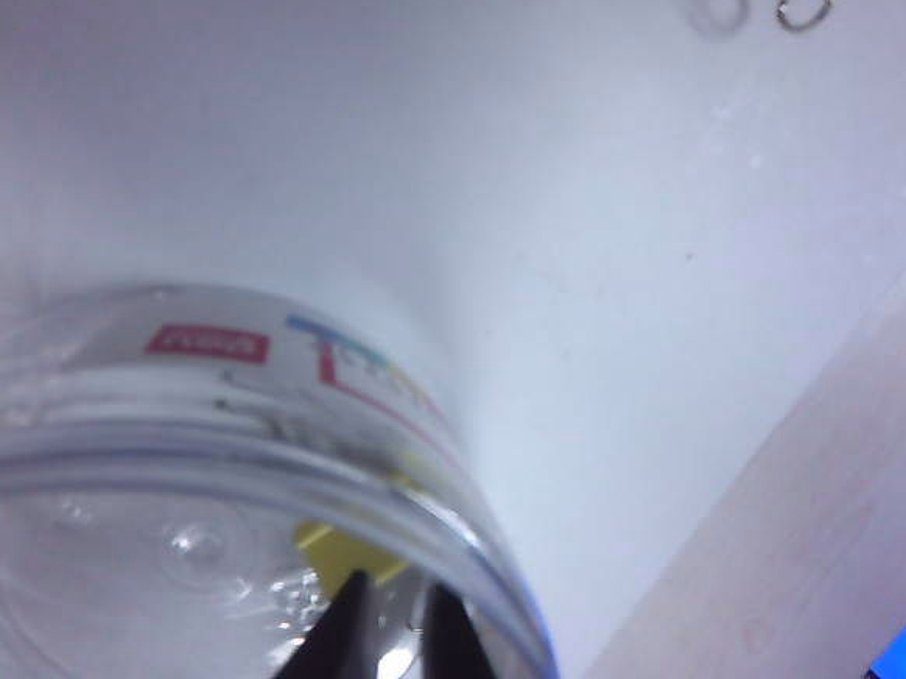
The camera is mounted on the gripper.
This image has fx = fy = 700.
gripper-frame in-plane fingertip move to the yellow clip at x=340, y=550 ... Left 1.6 centimeters, down 2.6 centimeters.
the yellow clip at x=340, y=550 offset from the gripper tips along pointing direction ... 3.0 centimeters.
